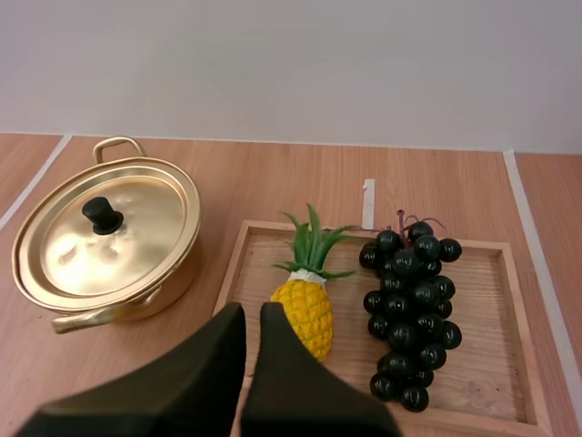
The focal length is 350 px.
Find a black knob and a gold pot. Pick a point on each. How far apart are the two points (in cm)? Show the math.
Black knob: pixel (105, 220), depth: about 30.4 cm
Gold pot: pixel (104, 254), depth: about 30.0 cm
Difference in the image plane: about 2.9 cm
Depth difference = 30.4 - 30.0 = 0.4 cm
Straight-line distance = sqrt(difference in the image plane^2 + depth difference^2) = sqrt(2.9^2 + 0.4^2) = 2.9 cm
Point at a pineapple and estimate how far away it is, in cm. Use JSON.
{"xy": [302, 295], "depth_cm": 27.1}
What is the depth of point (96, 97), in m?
0.461
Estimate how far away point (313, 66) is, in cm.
37.3
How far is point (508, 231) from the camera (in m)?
0.358
